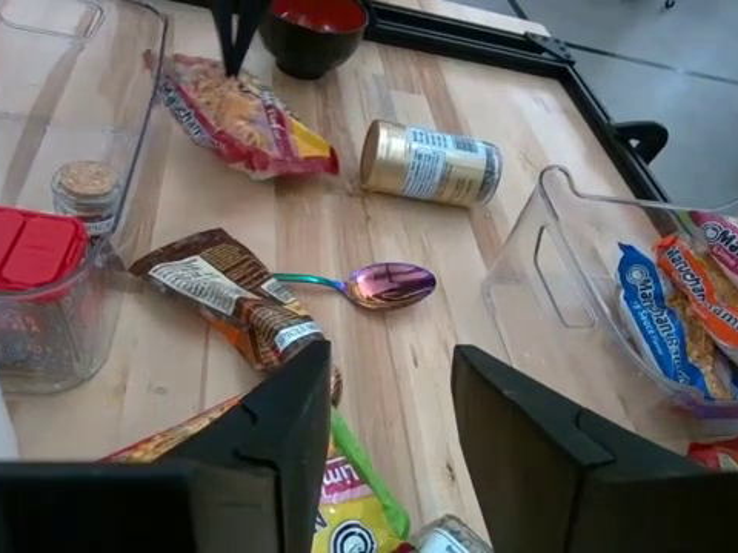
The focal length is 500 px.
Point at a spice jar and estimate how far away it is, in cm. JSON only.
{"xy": [86, 186], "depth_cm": 29.6}
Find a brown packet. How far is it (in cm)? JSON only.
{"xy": [205, 269], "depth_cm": 32.6}
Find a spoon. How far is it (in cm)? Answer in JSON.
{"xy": [383, 286], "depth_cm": 35.3}
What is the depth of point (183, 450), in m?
0.062
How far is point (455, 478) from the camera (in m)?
0.298
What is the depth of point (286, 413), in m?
0.071
